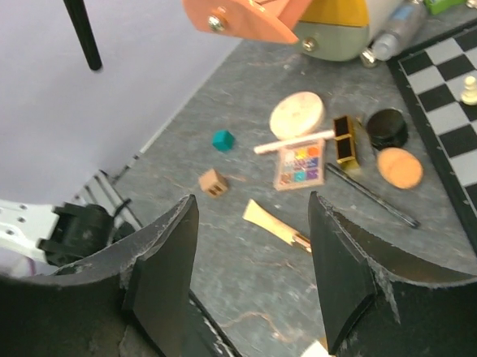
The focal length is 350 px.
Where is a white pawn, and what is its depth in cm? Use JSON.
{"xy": [472, 93], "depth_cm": 38.7}
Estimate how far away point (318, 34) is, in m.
0.514
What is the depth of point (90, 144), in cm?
75.0
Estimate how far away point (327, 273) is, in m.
0.108
